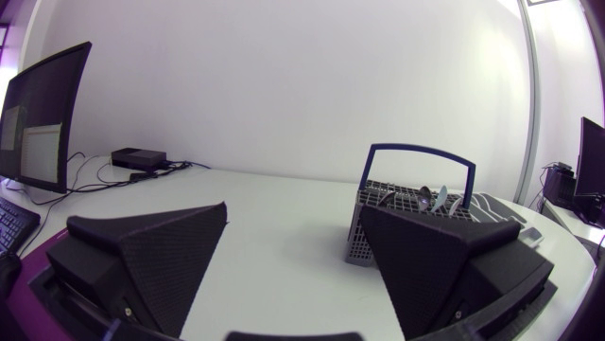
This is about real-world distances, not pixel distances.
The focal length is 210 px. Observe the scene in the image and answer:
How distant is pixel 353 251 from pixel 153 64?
38.09 inches

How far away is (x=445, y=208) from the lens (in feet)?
0.965

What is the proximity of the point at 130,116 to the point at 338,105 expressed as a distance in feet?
2.975

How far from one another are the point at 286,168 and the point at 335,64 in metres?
0.422

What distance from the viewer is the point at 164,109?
2.483 ft

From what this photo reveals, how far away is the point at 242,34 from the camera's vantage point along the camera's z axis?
0.695 metres

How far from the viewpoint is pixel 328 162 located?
797 mm

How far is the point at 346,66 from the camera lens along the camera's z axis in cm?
71.7

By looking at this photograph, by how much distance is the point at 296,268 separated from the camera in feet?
1.057

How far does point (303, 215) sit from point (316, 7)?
28.42 inches

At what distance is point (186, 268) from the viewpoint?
6.4 cm

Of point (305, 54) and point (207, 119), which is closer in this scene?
point (305, 54)

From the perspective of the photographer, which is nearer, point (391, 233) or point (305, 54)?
point (391, 233)

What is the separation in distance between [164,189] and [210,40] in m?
0.568

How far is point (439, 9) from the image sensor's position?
2.095 ft

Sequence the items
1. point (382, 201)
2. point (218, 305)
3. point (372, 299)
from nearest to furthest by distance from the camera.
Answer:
point (218, 305)
point (372, 299)
point (382, 201)

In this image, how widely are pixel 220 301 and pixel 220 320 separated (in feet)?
0.113

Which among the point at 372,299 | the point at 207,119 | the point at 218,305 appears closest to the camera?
the point at 218,305

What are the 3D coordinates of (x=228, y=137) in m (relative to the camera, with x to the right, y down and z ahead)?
(-0.246, -0.062, 0.782)

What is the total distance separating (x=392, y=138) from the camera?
30.43 inches

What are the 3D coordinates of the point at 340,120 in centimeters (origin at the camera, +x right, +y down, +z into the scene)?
(17.2, -12.2, 76.2)

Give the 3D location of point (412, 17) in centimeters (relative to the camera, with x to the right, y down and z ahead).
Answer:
(49.8, -57.1, 65.9)

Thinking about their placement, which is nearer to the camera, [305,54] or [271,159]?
[305,54]
